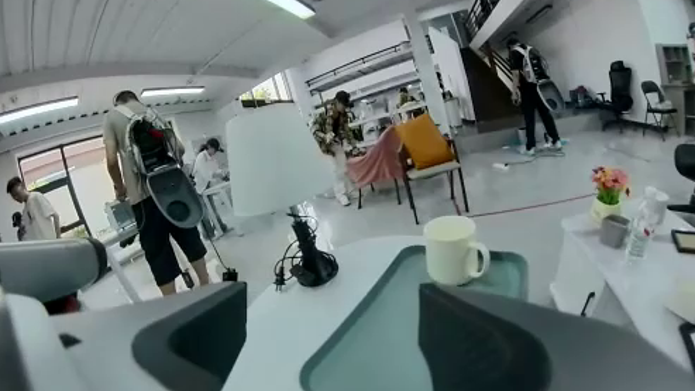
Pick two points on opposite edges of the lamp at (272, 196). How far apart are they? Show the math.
Actual size ≈ 16.1 cm
Edges: (232, 201), (323, 191)
Apparent size = √((323 - 232)² + (201 - 191)²) = 92 px
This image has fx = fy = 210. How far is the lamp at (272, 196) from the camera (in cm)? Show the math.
Depth = focal length · actual size / apparent size = 210 · 16.1 / 92 = 36.8 cm
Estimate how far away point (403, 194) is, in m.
2.499
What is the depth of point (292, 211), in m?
0.426
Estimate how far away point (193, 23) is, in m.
2.091
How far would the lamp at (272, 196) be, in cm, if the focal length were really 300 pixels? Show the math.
Depth = focal length · actual size / apparent size = 300 · 16.1 / 92 = 52.5 cm
